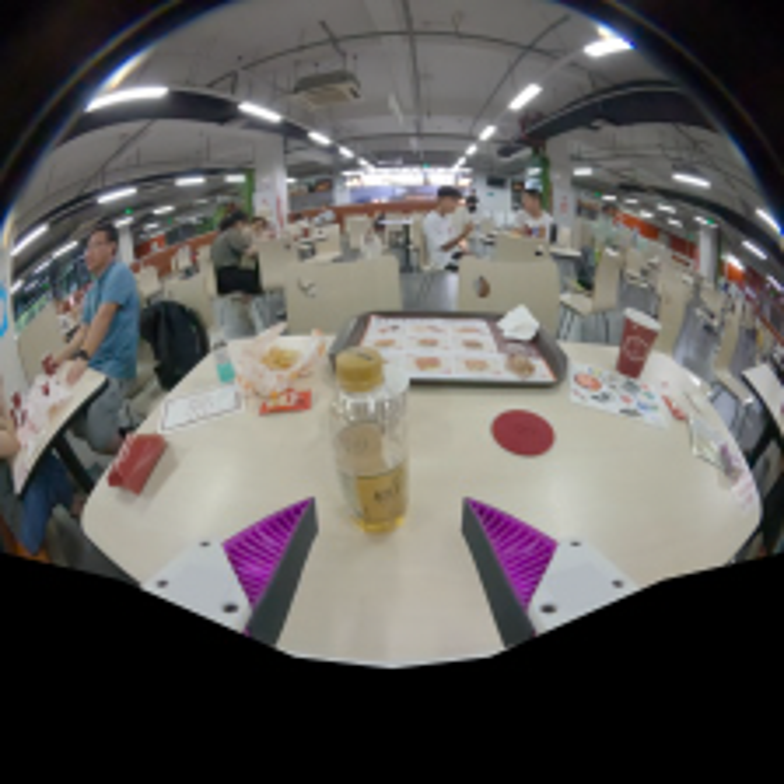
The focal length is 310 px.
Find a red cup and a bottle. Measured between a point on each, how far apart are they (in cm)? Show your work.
Red cup: at (642, 330), depth ≈ 42.0 cm
Bottle: at (369, 411), depth ≈ 19.4 cm
Gap in the image plane ≈ 49.8 cm
Depth gap = 42.0 - 19.4 = 22.6 cm
Total distance = sqrt(gap in the image plane^2 + depth gap^2) = sqrt(49.8^2 + 22.6^2) = 54.7 cm
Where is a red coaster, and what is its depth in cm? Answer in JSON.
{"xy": [516, 432], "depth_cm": 38.3}
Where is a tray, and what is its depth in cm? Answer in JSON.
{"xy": [351, 334], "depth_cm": 60.6}
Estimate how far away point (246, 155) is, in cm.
455.4
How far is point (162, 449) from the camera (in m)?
0.343
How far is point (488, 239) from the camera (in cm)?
225.4
